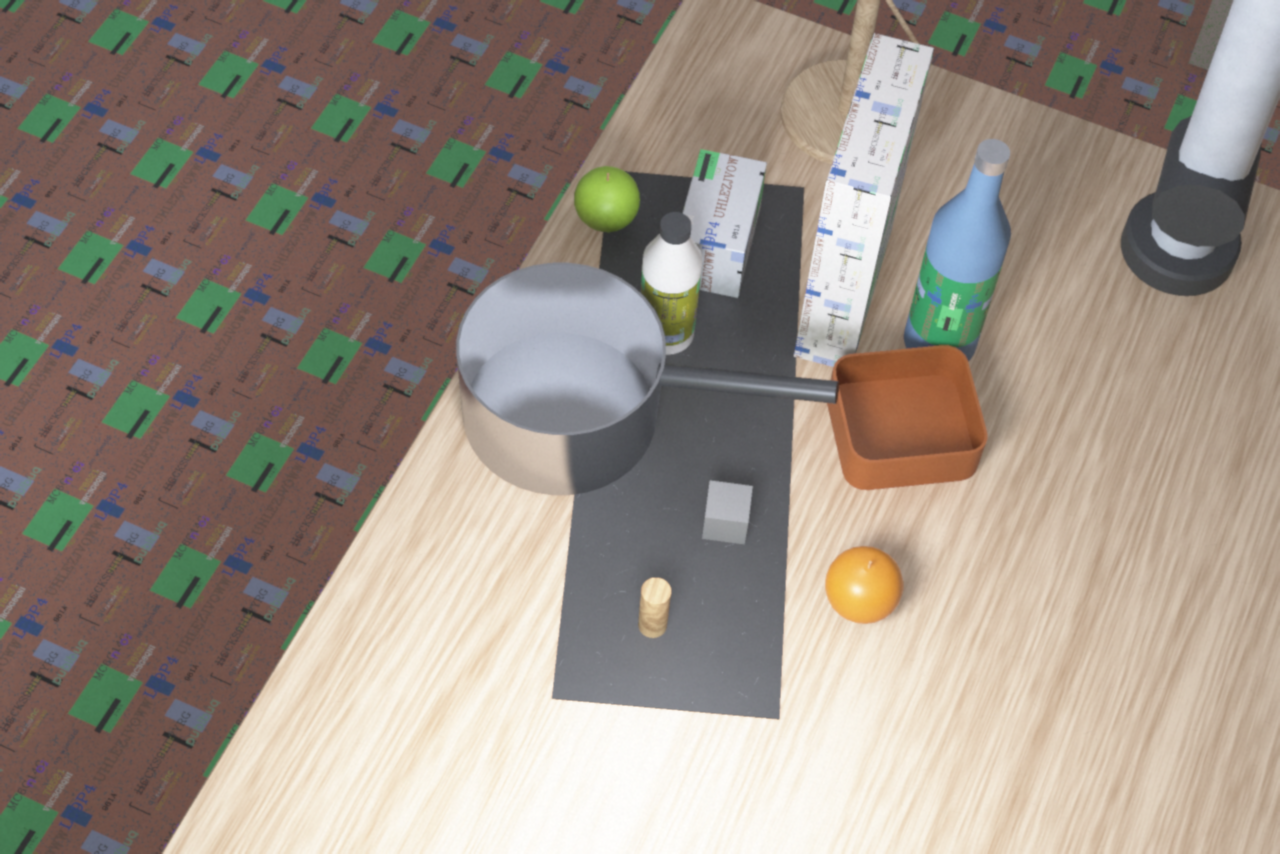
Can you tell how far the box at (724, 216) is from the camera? 2.17 m.
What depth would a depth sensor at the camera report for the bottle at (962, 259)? 2.03 m.
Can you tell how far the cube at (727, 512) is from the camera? 2.03 m.
